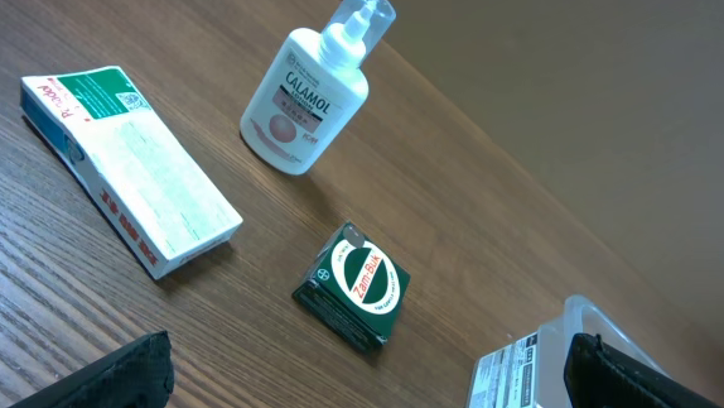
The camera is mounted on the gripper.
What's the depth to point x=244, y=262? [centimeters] Measured from the camera, point x=244, y=262 is 25.1 cm away.
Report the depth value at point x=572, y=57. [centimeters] Point x=572, y=57 is at a depth of 52.3 cm.
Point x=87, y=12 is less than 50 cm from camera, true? yes
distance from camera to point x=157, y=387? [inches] Point x=157, y=387 is at a depth of 3.5 in.
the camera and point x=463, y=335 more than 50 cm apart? no
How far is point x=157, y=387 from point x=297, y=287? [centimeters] Point x=157, y=387 and point x=297, y=287 sit about 17.3 cm from each other.
